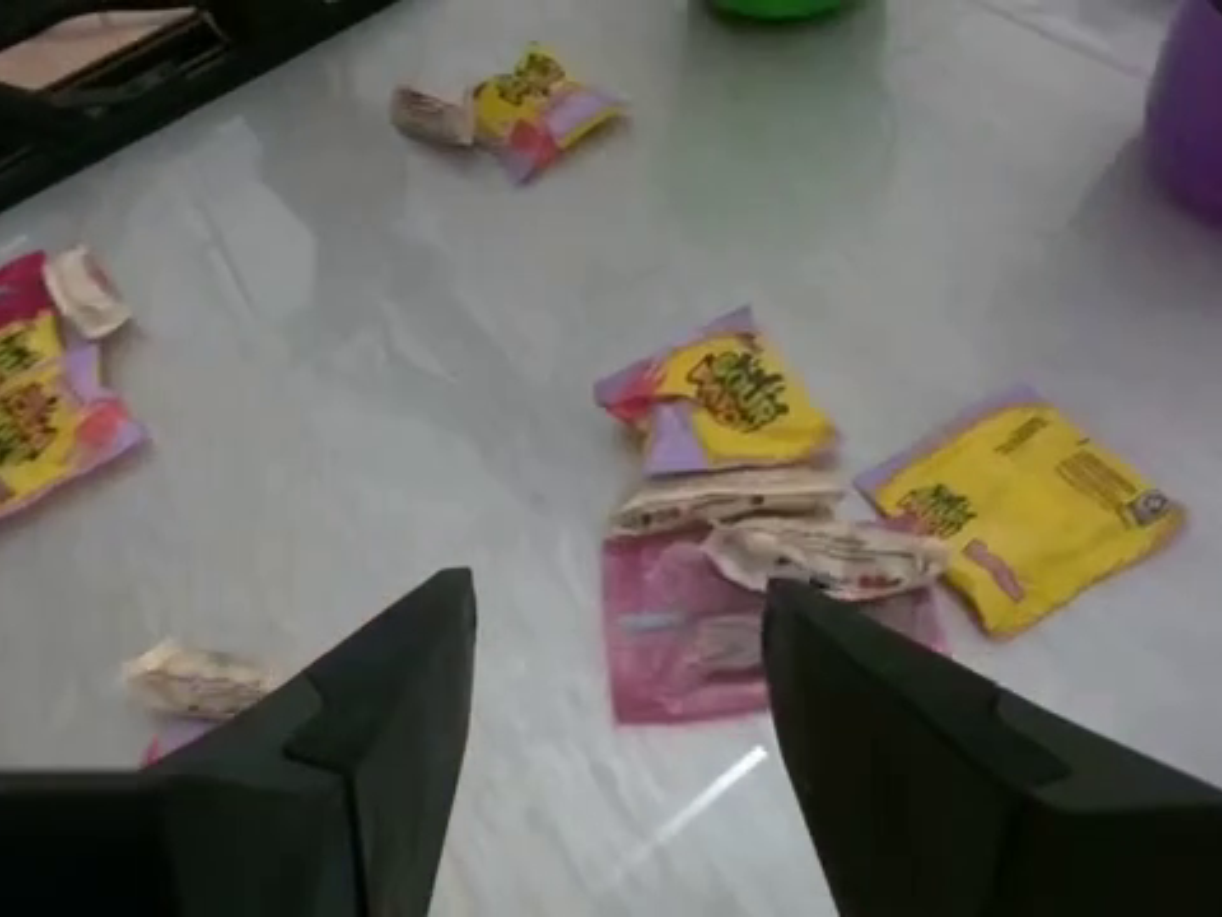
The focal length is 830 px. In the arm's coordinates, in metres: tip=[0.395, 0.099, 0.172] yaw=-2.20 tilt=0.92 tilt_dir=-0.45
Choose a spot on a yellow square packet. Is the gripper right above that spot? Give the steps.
Yellow square packet: at (1050, 518)
Spot straight below the gripper: (708, 803)
Gap right in the picture: about 0.124 m
Gap up in the picture: about 0.088 m
Picture right, in the arm's axes = (cos(yaw), sin(yaw)) = (cos(-2.20), sin(-2.20)) = (-0.589, -0.808)
Picture up, in the arm's axes = (-sin(yaw), cos(yaw)) = (0.808, -0.589)
Move = gap right * picture right + gap up * picture up = 0.124 * (-0.589, -0.808) + 0.088 * (0.808, -0.589) = (-0.002, -0.152) m
Goal = tip + move = (0.395, 0.099) + (-0.002, -0.152) = (0.393, -0.053) m
Distance to move = sqrt((-0.002)^2 + (-0.152)^2) = 0.152 m
Lined up (within 0.02 m)? 0.152 >= 0.02, so no
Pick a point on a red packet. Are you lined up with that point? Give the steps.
Red packet: at (3, 296)
Spot straight below the gripper: (708, 803)
Gap right in the picture: about -0.334 m
Gap up in the picture: about 0.249 m
Picture right, in the arm's axes = (cos(yaw), sin(yaw)) = (cos(-2.20), sin(-2.20)) = (-0.589, -0.808)
Picture up, in the arm's axes = (-sin(yaw), cos(yaw)) = (0.808, -0.589)
Move = gap right * picture right + gap up * picture up = -0.334 * (-0.589, -0.808) + 0.249 * (0.808, -0.589) = (0.398, 0.123) m
Goal = tip + move = (0.395, 0.099) + (0.398, 0.123) = (0.793, 0.222) m
Distance to move = sqrt(0.398^2 + 0.123^2) = 0.417 m
Lined up (within 0.02 m)? 0.417 >= 0.02, so no
